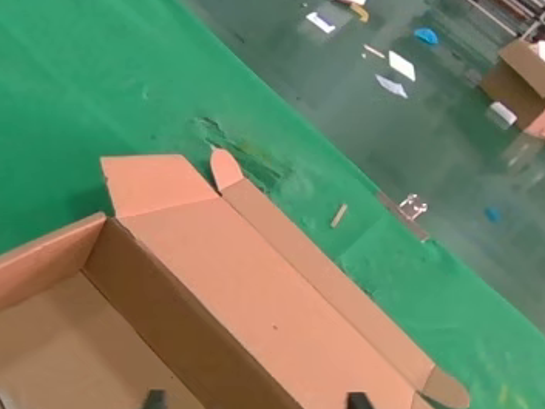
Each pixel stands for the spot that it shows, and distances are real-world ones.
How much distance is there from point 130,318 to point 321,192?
1.002 ft

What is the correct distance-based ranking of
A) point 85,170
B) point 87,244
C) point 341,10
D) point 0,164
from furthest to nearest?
point 341,10, point 85,170, point 0,164, point 87,244

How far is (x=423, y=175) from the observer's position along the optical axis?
2.975 meters

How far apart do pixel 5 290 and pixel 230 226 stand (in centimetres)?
20.4

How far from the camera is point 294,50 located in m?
3.107

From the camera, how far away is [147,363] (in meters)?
0.376

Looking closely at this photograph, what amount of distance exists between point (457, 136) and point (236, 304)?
11.237ft

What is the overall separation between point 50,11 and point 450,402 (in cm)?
52.9

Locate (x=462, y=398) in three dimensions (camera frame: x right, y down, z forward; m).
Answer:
(0.155, 0.160, 0.515)

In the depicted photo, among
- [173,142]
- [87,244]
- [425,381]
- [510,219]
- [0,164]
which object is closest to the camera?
[87,244]

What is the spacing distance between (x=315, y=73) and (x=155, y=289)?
2.790 meters

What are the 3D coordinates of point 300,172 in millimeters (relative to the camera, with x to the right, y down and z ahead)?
(29, -35, 647)

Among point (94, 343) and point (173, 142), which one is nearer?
point (94, 343)

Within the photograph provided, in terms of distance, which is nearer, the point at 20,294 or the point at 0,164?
the point at 20,294

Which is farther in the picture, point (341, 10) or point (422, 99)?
point (341, 10)

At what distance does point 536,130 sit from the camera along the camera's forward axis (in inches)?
156.87

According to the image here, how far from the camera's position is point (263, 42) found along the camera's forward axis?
2.955 metres

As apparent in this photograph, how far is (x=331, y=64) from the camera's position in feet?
10.714

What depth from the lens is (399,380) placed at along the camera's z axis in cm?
49.1

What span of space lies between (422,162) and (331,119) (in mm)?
574

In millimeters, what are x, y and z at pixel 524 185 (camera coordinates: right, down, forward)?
(1479, -112, 3680)

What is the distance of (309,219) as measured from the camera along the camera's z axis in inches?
23.42

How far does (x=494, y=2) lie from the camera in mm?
6248
